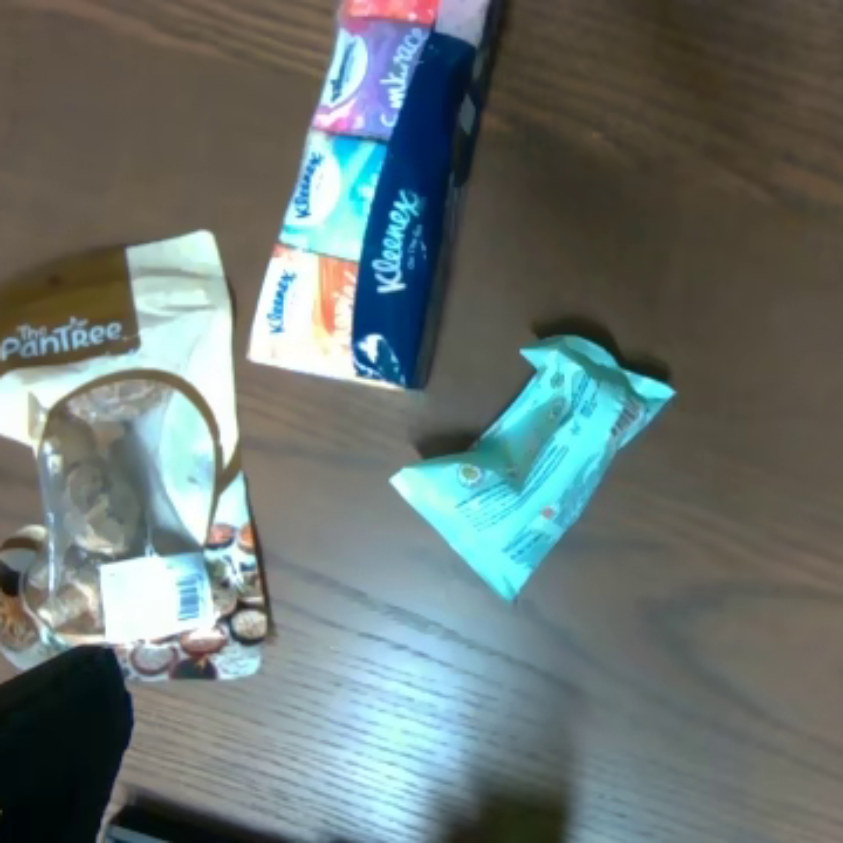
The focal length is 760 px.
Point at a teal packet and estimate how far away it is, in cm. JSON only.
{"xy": [504, 492], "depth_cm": 34.4}
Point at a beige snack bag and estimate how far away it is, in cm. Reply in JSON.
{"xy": [76, 361], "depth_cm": 35.4}
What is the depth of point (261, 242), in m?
0.394
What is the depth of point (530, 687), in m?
0.385
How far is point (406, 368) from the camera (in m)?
0.341
